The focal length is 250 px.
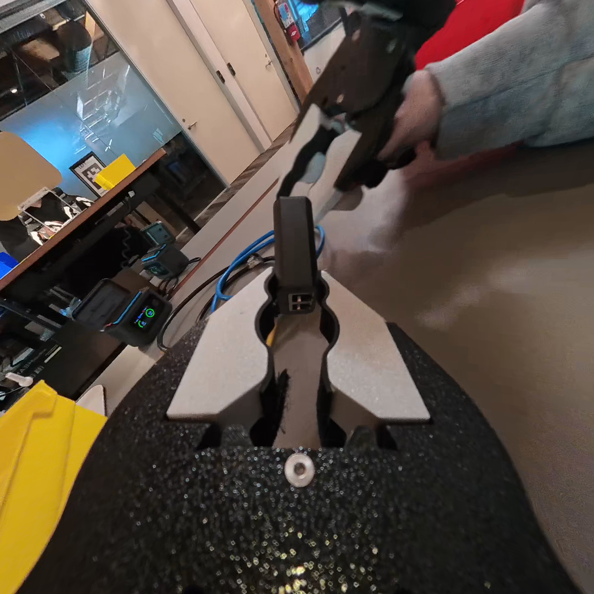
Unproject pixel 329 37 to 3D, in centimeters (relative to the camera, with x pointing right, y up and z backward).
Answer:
(44.2, 351.3, -337.5)

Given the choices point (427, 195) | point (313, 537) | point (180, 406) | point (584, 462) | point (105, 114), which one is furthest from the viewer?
point (105, 114)

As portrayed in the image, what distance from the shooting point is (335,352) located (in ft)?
0.263

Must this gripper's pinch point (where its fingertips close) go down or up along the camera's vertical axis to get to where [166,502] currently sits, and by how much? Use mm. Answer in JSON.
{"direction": "down", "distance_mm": 54}

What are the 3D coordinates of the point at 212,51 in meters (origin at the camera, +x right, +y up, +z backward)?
(-1.182, 3.446, -3.493)

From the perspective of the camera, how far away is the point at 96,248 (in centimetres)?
143.0

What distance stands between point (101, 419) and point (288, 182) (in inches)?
10.12

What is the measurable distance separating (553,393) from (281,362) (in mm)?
162

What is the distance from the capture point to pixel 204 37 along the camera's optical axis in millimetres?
3395

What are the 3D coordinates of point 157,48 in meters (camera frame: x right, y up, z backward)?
(-1.748, 3.120, -3.132)

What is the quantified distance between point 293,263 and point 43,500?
157mm

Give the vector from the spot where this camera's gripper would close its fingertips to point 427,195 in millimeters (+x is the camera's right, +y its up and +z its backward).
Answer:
(130, 85, -99)

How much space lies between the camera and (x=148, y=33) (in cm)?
304.4

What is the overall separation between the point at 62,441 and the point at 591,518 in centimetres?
25.0

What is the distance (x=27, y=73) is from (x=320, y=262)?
4167 millimetres

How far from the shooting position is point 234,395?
67 mm

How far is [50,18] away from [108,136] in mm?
1054

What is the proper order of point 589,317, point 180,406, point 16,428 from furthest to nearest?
point 16,428
point 589,317
point 180,406

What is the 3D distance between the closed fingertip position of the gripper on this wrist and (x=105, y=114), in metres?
4.179

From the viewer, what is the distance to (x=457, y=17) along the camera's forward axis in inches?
9.70

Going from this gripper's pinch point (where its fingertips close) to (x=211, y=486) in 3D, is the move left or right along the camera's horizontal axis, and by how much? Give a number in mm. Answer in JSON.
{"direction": "left", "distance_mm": 16}

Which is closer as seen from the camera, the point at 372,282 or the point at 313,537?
the point at 313,537

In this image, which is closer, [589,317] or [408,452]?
[408,452]

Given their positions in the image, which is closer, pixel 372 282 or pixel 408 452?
pixel 408 452

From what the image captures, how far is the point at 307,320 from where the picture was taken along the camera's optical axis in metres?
0.226

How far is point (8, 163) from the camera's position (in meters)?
1.075

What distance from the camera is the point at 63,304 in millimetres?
1672
